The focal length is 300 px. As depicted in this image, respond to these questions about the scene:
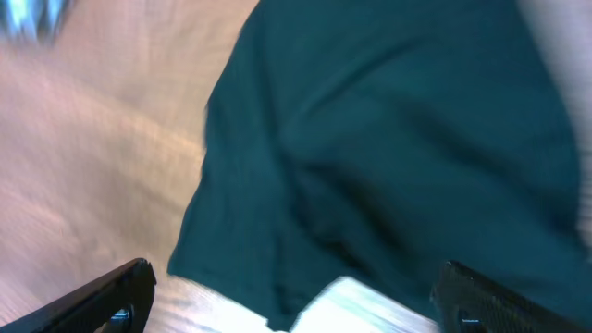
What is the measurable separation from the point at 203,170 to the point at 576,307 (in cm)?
34.4

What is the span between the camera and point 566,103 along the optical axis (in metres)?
0.227

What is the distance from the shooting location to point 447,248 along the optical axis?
251 millimetres

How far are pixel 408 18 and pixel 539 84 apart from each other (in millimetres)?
114

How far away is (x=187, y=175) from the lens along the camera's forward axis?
335 mm

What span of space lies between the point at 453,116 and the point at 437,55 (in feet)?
0.168

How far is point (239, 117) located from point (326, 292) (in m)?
0.194

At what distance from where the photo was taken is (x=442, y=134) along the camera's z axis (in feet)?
0.818

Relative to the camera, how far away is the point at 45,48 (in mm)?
401

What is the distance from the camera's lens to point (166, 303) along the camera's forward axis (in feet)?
1.134

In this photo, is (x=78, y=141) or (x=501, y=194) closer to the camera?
(x=501, y=194)

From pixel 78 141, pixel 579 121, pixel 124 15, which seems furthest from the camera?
pixel 78 141

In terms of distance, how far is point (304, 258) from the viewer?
0.954 ft

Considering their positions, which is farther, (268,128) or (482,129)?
(268,128)

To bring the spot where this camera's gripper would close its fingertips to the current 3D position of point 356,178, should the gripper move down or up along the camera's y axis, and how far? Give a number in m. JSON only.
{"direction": "up", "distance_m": 0.022}

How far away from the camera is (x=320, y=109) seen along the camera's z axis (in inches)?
11.13

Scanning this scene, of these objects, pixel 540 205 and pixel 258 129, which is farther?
pixel 258 129

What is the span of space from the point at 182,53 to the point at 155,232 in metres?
0.208

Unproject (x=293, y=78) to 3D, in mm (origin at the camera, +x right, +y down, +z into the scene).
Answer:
(0, -84, 290)

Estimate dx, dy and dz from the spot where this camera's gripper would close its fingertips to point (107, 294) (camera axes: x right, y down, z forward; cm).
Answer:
(-4.5, -0.3, -2.2)

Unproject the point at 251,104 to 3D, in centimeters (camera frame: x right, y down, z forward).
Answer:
(-4.3, -6.1, 30.6)

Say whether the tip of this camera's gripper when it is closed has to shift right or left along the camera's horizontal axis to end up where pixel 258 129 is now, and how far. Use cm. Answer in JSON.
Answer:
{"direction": "left", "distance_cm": 3.5}

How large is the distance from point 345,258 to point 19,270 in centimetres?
46.4

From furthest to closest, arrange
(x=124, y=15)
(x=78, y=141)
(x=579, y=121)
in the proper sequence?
(x=78, y=141) > (x=124, y=15) > (x=579, y=121)

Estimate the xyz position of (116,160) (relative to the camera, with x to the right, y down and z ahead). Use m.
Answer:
(-0.218, -0.006, 0.367)

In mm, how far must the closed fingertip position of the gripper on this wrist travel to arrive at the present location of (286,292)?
222

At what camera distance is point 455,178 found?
0.818ft
